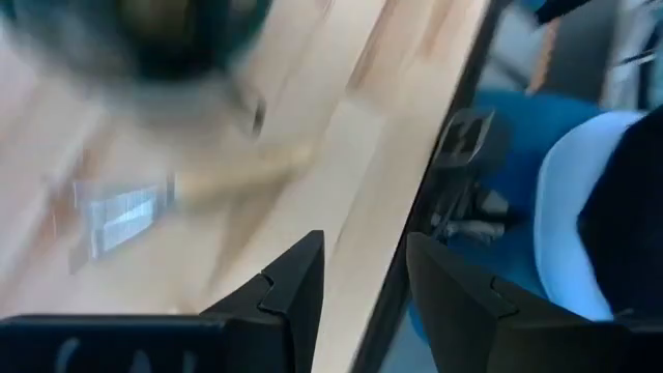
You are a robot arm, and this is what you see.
Q: To grasp the pale wooden handle at [244, 174], what opening width is needed?
[A] 24 mm
[B] 44 mm
A: [A] 24 mm
Q: Whats the length of the pale wooden handle at [244, 174]
[A] 11 mm
[B] 100 mm
[C] 48 mm
[D] 23 mm
A: [B] 100 mm
Q: What's the depth to the pale wooden handle at [244, 174]?
[A] 239 mm
[B] 124 mm
A: [A] 239 mm
